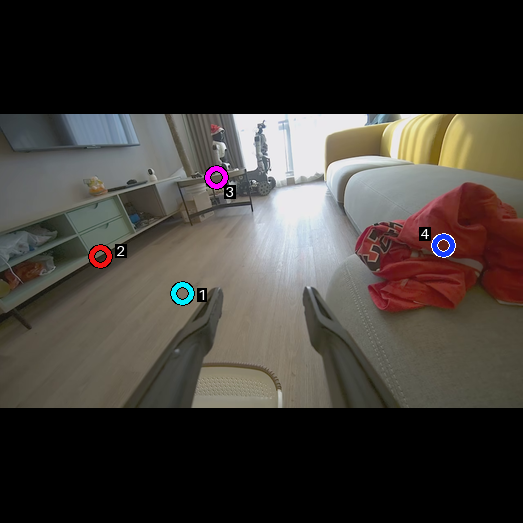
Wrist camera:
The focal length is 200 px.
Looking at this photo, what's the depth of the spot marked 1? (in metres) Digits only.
1.125
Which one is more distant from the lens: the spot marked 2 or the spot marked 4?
spot marked 2
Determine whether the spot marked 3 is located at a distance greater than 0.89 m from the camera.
yes
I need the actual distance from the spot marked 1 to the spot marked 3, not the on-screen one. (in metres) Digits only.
1.504
